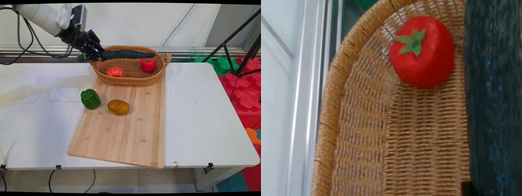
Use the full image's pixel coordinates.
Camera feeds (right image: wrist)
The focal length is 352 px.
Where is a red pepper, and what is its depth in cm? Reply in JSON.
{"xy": [423, 51], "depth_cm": 38.2}
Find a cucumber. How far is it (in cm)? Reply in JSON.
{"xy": [496, 129], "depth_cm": 15.4}
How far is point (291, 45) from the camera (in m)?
0.604
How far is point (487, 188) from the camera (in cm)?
15.3
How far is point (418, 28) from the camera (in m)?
0.389
